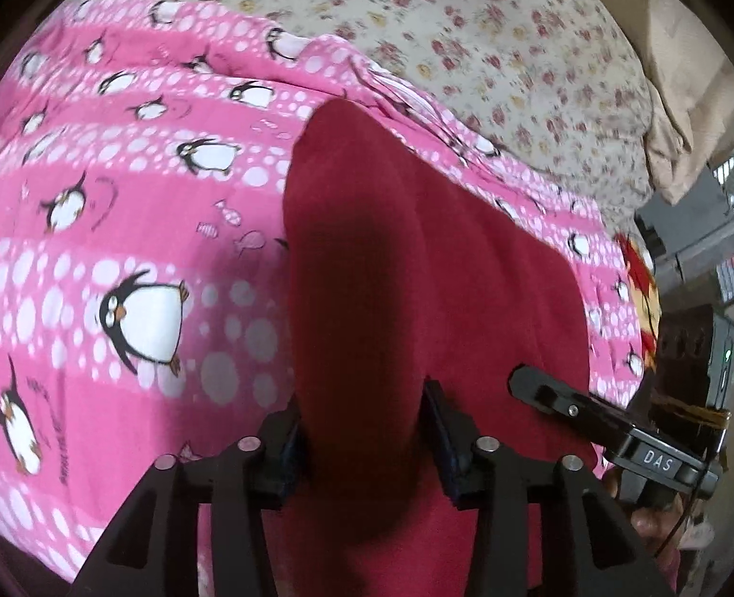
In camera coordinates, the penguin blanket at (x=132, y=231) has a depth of 126 millimetres.
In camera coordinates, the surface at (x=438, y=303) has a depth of 127 millimetres.
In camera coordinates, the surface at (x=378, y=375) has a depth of 91 millimetres.
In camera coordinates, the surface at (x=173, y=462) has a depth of 61 millimetres.
